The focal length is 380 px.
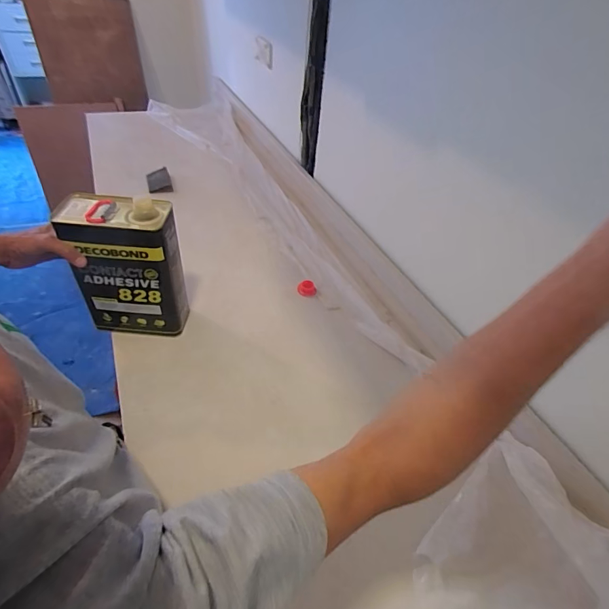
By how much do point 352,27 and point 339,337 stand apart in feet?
2.230

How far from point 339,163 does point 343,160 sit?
15 millimetres

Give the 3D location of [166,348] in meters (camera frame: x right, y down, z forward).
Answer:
(-0.265, 0.085, 0.734)

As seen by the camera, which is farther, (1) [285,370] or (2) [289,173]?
(2) [289,173]

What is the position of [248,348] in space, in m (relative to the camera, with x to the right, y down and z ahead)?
(-0.111, 0.088, 0.757)

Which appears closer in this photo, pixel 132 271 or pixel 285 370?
pixel 132 271

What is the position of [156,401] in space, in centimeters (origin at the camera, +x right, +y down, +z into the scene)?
(-25.5, 16.8, 65.9)

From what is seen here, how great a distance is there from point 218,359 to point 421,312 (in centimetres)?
43.6

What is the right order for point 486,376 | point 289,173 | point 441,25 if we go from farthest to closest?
1. point 289,173
2. point 441,25
3. point 486,376

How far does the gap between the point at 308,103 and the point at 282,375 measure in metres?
0.747

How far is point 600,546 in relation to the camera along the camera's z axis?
44.2 centimetres

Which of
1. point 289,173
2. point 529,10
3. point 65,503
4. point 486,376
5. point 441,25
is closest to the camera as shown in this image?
point 65,503

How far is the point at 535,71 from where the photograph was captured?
0.707 metres

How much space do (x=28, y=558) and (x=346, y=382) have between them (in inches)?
22.00

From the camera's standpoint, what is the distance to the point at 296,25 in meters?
1.574

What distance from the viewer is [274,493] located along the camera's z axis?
0.248 metres

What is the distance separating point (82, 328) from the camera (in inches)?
76.36

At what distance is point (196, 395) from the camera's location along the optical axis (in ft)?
2.225

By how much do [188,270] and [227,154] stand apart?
0.645 m

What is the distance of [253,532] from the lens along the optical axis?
8.95 inches

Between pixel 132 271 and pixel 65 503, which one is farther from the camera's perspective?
pixel 132 271

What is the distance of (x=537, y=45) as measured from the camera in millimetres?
674

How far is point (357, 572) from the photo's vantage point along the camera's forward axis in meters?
0.480
